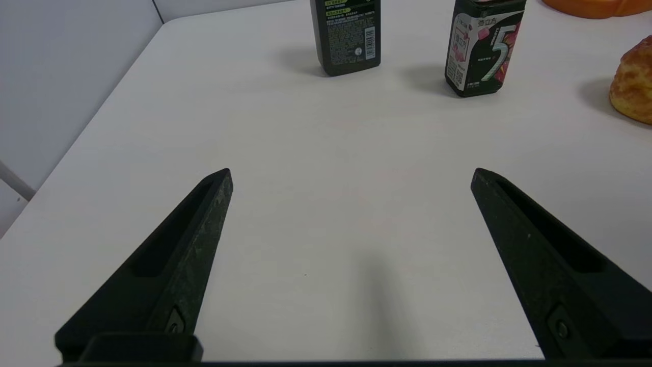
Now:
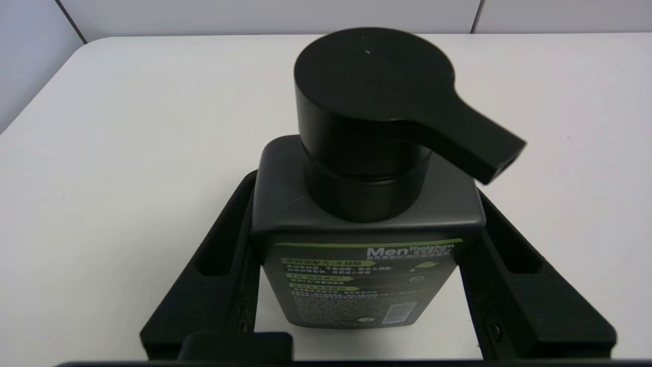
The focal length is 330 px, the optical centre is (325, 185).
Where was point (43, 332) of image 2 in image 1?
[196, 98]
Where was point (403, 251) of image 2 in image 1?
out of view
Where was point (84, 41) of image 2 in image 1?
[163, 21]
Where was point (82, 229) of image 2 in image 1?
[199, 73]
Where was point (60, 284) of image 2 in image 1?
[197, 87]
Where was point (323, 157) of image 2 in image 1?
out of view
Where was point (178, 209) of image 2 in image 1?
[248, 60]
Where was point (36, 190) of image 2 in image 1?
[168, 68]
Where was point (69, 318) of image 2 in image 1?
[206, 94]
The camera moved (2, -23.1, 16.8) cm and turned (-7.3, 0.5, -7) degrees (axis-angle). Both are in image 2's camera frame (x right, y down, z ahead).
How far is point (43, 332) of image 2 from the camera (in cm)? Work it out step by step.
Same point in image 1: (196, 98)
Lens distortion: small
Without the rotation = (196, 98) rotated by (7.3, -0.5, 7) degrees = (201, 35)
Disparity in y = 35 - 332 = -297 px
Pixels from centre = 35 - 185 = -150 px
Depth = (focal length * move down - pixels from centre * move ahead) / disparity = (330 * (-23.1) - (-150) * 16.8) / (-297) = (-7623 - (-2520)) / (-297) = -5103 / (-297) = 17.2 cm
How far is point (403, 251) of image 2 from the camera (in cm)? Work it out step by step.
Same point in image 1: out of view, so can't triangulate
Depth ≈ 9.5 cm
